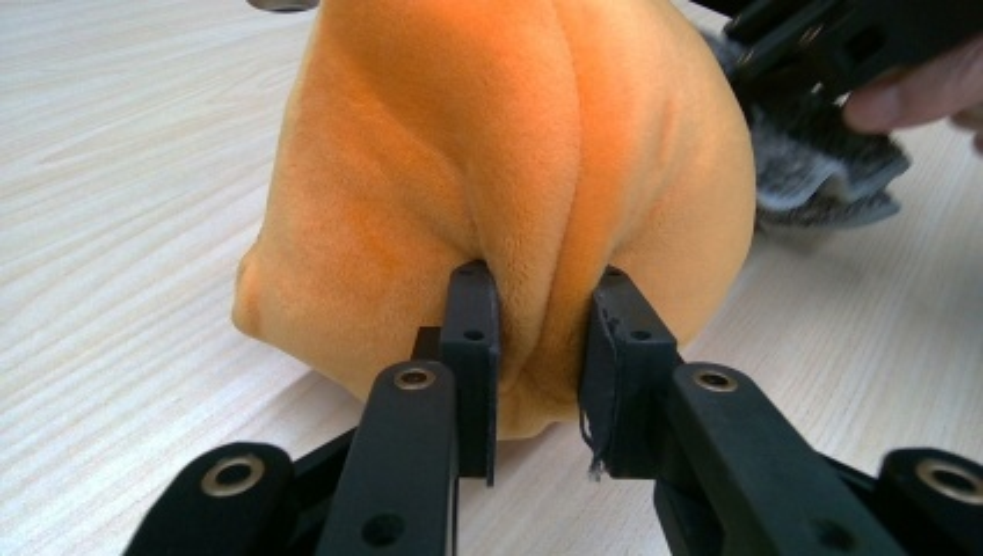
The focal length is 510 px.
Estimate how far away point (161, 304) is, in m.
0.17
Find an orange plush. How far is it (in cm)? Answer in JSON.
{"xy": [511, 174], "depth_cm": 9.4}
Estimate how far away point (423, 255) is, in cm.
9.8
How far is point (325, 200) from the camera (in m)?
0.10
